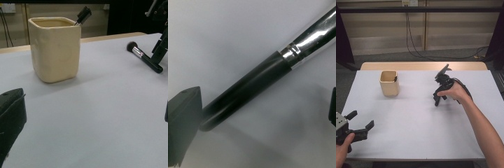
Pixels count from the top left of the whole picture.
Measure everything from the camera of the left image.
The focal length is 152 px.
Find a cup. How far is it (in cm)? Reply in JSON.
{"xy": [54, 49], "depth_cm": 25.9}
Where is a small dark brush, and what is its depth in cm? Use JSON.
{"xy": [82, 16], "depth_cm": 25.7}
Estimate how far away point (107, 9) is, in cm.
180.2
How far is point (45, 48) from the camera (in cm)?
25.3
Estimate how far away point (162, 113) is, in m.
0.252
